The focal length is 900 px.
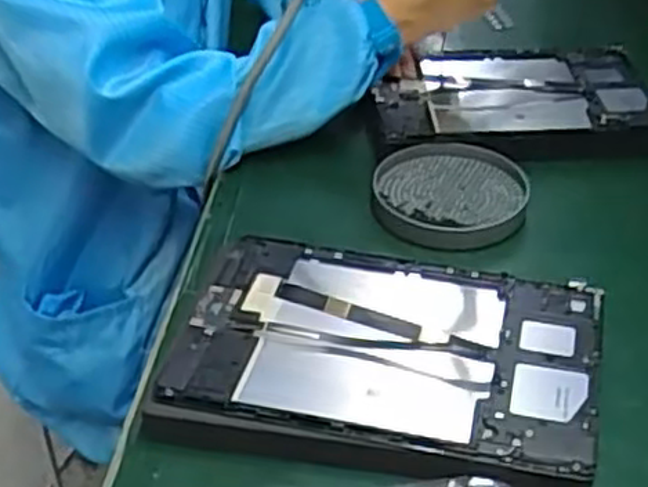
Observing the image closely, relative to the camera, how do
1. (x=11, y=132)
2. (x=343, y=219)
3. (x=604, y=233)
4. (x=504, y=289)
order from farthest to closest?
(x=11, y=132) > (x=343, y=219) > (x=604, y=233) > (x=504, y=289)

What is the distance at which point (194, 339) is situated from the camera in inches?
21.08

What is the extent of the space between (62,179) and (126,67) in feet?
0.686

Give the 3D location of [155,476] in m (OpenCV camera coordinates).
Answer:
(-0.090, 0.125, 0.484)

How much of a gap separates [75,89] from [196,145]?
9.7 cm

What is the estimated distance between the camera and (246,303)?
55.4cm

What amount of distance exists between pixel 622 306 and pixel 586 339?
0.249ft

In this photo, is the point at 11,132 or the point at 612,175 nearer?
the point at 612,175

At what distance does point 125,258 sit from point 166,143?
20.9 centimetres

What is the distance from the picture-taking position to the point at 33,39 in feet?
2.131

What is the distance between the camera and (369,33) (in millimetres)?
708

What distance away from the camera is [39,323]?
855mm

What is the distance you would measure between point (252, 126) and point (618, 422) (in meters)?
0.363

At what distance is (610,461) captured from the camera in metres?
0.485

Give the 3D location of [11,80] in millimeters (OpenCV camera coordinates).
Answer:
(-240, -124, 727)

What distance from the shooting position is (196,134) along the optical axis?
0.710m

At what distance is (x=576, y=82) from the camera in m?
0.776

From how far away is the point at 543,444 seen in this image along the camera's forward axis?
46.0cm

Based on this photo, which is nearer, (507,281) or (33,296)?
(507,281)

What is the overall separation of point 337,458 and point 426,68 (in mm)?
440

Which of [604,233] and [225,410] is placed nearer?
[225,410]

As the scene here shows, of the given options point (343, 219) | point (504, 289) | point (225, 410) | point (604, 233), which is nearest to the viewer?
point (225, 410)

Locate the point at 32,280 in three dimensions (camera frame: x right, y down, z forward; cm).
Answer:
(-27.1, 3.5, 86.8)
